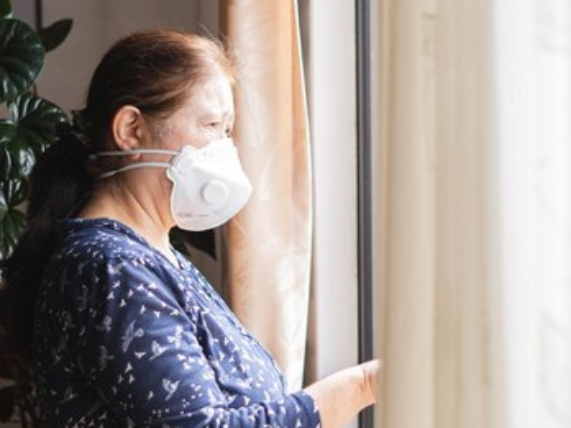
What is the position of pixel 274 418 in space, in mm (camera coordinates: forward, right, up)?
(1362, -12, -235)

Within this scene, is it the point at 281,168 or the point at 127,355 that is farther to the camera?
the point at 281,168

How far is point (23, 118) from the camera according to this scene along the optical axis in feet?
8.21

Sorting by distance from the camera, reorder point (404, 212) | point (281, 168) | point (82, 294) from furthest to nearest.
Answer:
1. point (281, 168)
2. point (82, 294)
3. point (404, 212)

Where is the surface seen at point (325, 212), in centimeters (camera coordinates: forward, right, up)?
(231, 8, 0)

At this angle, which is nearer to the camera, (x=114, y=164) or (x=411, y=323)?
(x=411, y=323)

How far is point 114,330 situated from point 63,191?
13.6 inches

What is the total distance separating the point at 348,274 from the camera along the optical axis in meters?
2.32

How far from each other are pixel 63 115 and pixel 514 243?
1663mm

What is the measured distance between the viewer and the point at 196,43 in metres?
1.57

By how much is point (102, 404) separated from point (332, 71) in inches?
41.8

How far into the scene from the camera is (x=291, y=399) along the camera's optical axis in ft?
4.59

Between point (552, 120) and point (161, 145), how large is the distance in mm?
719

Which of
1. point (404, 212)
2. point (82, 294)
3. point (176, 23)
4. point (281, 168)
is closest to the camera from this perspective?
point (404, 212)

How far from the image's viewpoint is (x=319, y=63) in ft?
7.48

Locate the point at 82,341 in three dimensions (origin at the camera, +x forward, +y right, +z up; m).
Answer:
(1.37, -0.23, -0.15)

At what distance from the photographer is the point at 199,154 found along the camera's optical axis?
1578 mm

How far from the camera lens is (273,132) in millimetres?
2074

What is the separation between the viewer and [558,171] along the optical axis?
952mm

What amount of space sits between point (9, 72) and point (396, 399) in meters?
1.46

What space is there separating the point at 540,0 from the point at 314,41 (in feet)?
4.38

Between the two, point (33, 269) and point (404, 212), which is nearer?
point (404, 212)

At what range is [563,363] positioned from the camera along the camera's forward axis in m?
0.93
